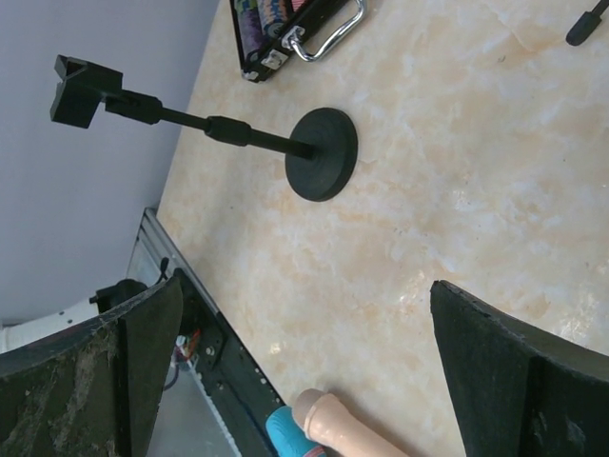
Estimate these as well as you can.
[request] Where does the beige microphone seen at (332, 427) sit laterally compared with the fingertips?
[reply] Approximately 1.9 cm right.
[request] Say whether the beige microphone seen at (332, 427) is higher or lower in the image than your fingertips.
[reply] In the image, the beige microphone seen at (332, 427) appears lower than the fingertips.
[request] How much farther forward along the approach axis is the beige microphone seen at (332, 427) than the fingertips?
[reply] Still 3.2 cm.
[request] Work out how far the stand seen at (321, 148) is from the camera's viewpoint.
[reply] Estimated at 47.1 cm.
